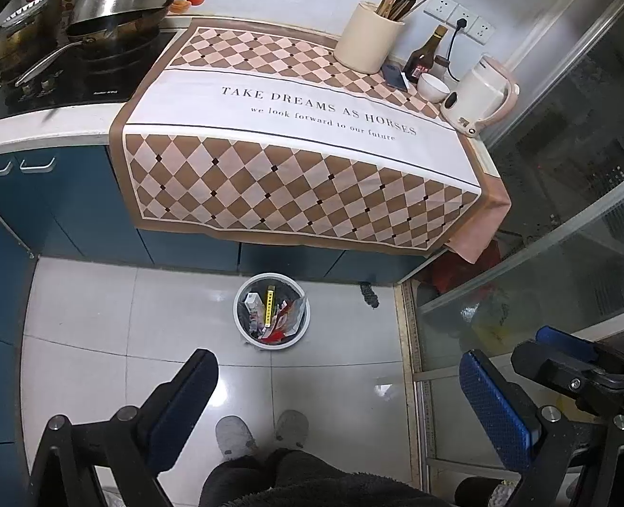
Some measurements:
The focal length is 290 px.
The depth of the surface at [142, 290] is 105.2 cm.
In this image, the depth of the surface at [332, 334] is roughly 120.0 cm.
The camera is separated from the surface at [205, 191] by 59.7 cm.
From the surface at [142, 290] to the surface at [539, 126] it is 156.4 cm.
The vector from the surface at [157, 207] to the surface at [267, 189] has a length of 27.9 cm.
Going straight from the surface at [332, 334] to the surface at [349, 222] covers 63.0 cm.
